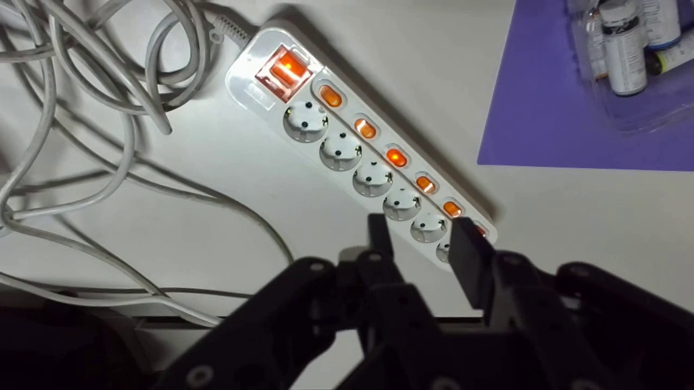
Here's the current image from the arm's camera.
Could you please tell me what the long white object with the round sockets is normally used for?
It is normally used to power several electrical devices from a single wall outlet.
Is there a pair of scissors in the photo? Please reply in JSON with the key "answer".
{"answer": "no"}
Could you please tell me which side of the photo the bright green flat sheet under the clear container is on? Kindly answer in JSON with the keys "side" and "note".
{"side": "right", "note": "The flat sheet is purple, not bright green."}
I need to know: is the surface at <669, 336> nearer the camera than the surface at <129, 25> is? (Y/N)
Y
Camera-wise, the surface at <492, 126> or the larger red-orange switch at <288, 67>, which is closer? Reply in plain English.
The larger red-orange switch at <288, 67> is nearer the lens.
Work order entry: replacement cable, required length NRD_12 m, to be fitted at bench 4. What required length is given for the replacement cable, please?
NRD_12 m
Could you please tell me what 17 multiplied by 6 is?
17 multiplied by 6 is 102.
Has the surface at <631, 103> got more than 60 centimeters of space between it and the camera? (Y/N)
N
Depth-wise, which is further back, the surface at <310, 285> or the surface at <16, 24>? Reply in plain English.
The surface at <16, 24> lies farther out.
